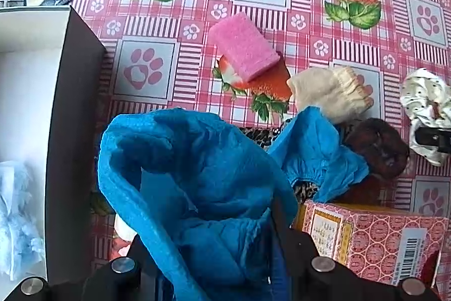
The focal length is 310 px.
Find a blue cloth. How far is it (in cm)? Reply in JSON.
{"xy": [309, 152], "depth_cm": 26.1}
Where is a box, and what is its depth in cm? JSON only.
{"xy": [11, 80], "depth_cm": 31.5}
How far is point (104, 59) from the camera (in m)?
0.327
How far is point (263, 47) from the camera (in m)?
0.312
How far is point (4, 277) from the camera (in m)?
0.254
